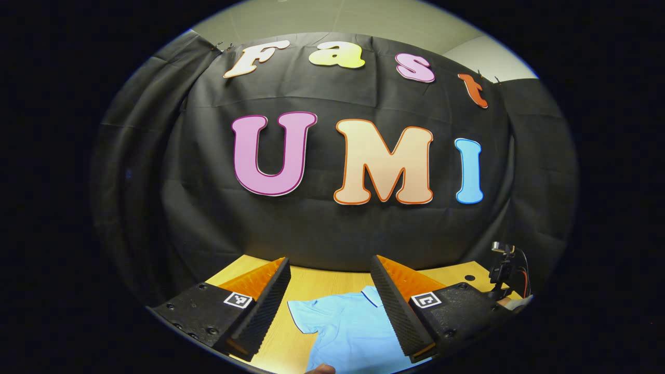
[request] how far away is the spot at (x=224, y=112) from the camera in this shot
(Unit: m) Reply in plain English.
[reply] The depth is 0.515 m.
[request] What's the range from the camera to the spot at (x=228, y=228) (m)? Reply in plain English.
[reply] I'd say 0.557 m.
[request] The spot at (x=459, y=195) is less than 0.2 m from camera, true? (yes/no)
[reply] No
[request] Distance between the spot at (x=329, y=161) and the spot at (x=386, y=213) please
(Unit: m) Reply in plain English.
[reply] That's roughly 0.259 m.
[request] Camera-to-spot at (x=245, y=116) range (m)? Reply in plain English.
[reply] About 0.509 m from the camera.
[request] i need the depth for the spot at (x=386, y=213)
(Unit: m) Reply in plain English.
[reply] I'd say 0.506 m.
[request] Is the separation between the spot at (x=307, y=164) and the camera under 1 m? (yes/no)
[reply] Yes
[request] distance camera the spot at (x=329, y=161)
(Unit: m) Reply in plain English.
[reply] I'd estimate 0.500 m.
